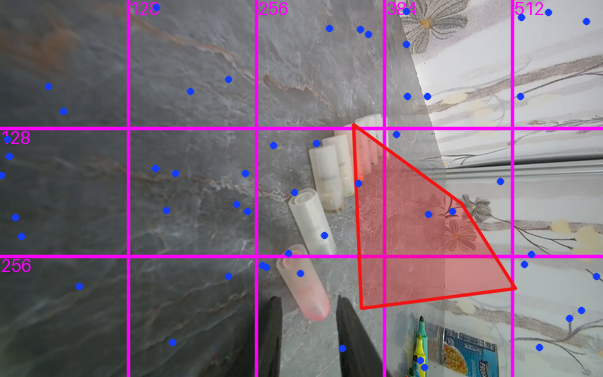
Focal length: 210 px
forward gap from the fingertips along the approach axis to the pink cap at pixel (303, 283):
0.5 inches.
